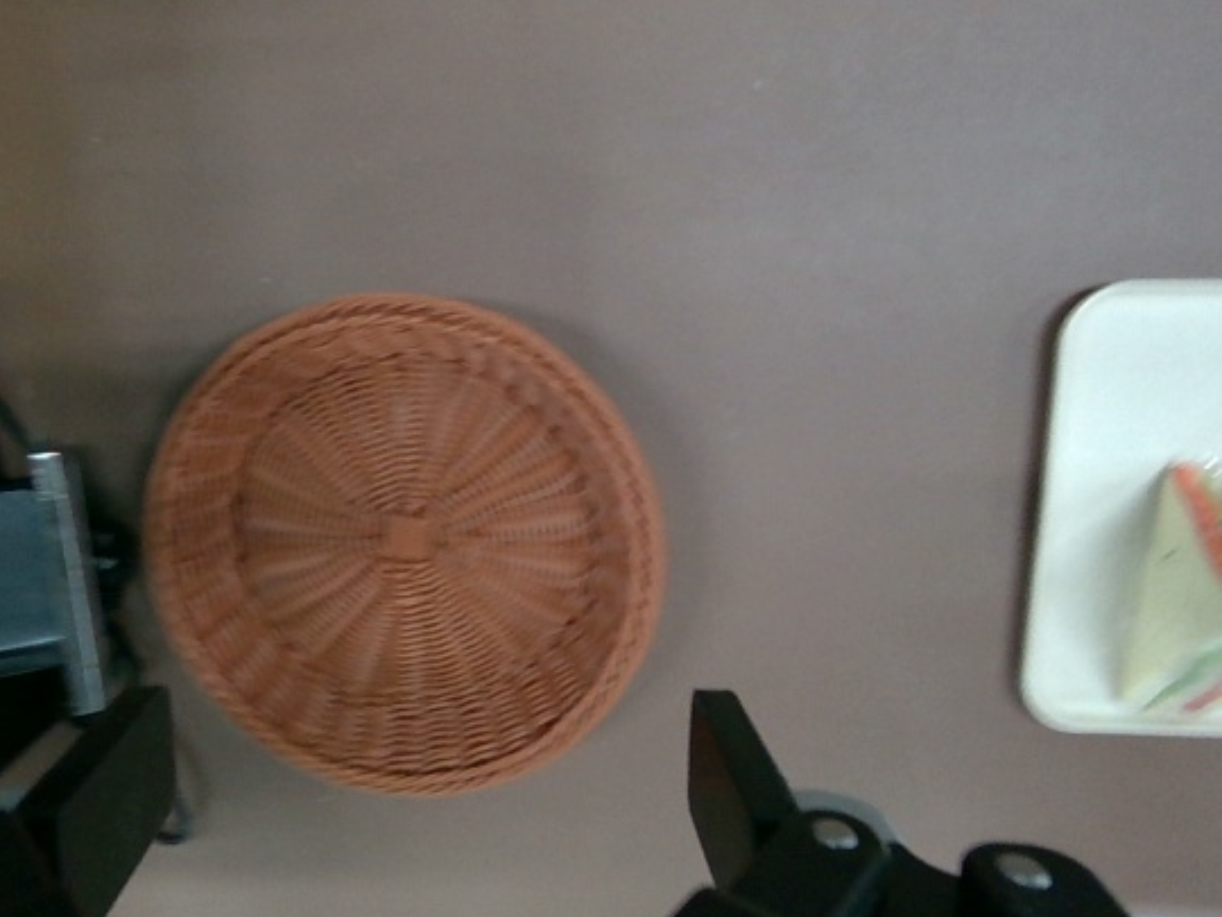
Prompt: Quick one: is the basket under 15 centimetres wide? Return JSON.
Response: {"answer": false}

